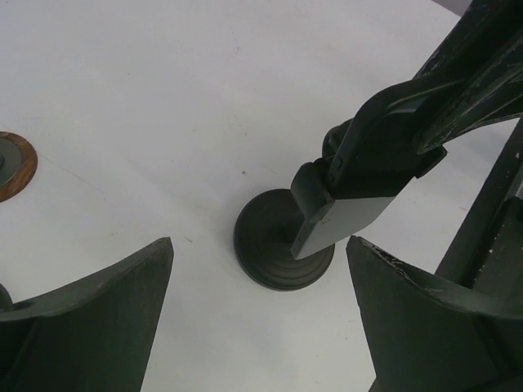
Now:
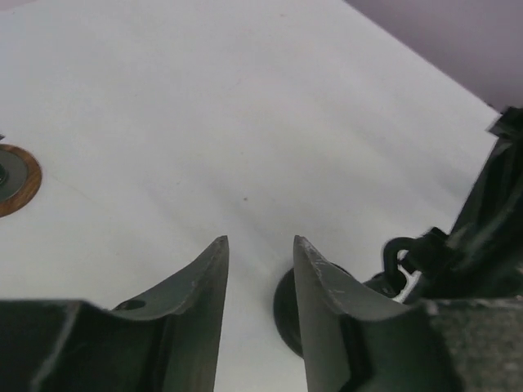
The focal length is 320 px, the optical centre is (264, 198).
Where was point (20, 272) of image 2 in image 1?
[19, 255]
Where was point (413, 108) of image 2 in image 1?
hidden
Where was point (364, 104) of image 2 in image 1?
[375, 63]
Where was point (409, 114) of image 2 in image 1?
hidden
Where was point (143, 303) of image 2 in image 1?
on the gripper
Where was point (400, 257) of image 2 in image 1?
moved
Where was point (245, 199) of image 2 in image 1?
[243, 172]
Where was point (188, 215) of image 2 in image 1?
[183, 191]
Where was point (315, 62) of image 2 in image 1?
[319, 21]
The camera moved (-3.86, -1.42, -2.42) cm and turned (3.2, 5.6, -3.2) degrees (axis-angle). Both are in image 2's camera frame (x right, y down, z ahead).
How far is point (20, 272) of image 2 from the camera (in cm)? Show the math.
Match in image 1: (19, 255)
Lens distortion: small
Without the rotation = (19, 255) rotated by (-3.2, -5.6, 3.2) degrees = (-42, 263)
Parallax in x = -42 - 20 = -62 px
Pixels from centre = -42 - 264 = -306 px
Depth = (focal length * move right - pixels from centre * move ahead) / parallax = (320 * (-3.86) - (-306) * (-2.42)) / (-62) = (-1235.2 - 740.52) / (-62) = -1975.72 / (-62) = 31.9 cm
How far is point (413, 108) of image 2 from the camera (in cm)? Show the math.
Match in image 1: hidden, so can't triangulate
Estimated depth: about 57.8 cm
